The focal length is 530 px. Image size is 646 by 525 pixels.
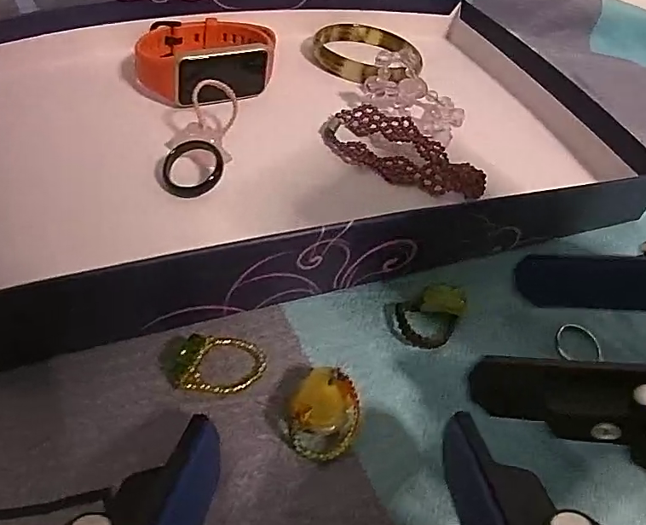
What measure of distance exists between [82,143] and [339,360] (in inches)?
5.26

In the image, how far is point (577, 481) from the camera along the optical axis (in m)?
0.131

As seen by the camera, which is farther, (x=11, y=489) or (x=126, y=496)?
(x=11, y=489)

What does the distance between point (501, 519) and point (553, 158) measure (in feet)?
0.704

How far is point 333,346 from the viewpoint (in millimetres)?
151

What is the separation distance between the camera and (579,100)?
9.78 inches

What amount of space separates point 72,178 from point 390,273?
120 millimetres

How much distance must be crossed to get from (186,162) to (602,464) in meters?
0.178

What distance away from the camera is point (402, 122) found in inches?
8.58

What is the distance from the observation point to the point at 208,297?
0.458 ft

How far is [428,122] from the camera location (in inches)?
9.08

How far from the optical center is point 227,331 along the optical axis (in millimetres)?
148

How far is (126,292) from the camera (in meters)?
0.125

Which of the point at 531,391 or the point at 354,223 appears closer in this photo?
the point at 531,391

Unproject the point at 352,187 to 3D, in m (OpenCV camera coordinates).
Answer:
(0.011, -0.028, 0.198)

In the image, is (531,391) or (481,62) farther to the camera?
(481,62)

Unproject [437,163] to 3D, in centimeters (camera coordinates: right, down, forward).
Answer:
(4.7, -4.1, 21.1)
